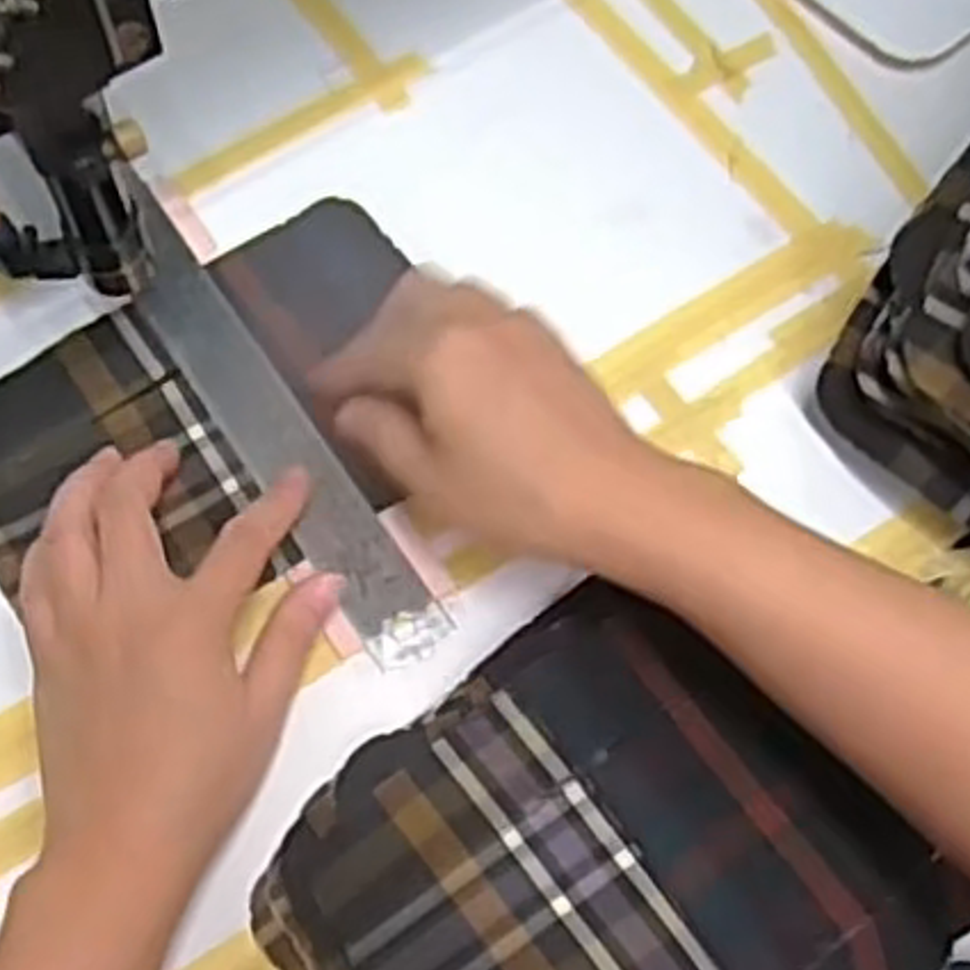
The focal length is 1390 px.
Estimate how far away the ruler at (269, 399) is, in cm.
53.2
